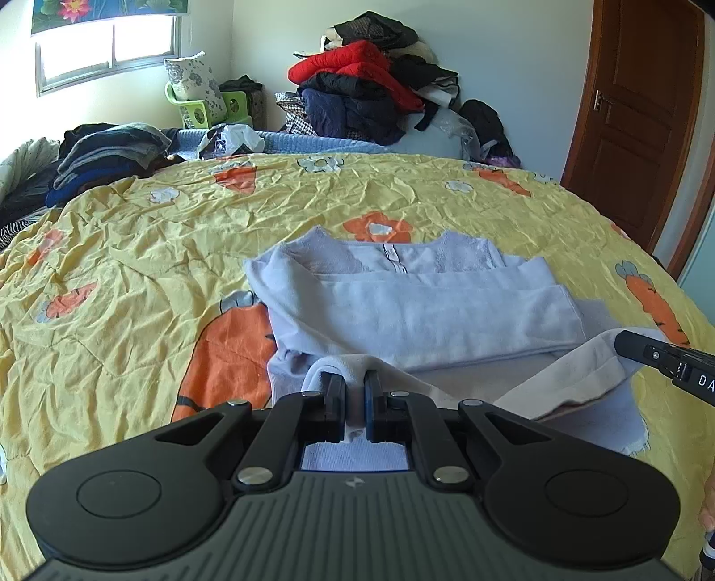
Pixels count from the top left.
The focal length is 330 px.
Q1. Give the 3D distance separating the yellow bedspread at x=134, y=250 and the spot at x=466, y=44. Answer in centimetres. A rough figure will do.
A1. about 212 cm

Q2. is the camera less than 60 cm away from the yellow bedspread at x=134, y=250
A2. yes

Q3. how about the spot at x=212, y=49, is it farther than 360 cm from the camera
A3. no

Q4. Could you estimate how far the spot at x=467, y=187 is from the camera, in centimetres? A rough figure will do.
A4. about 63 cm

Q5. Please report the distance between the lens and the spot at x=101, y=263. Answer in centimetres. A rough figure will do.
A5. about 35 cm

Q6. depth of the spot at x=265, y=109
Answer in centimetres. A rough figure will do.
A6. about 222 cm

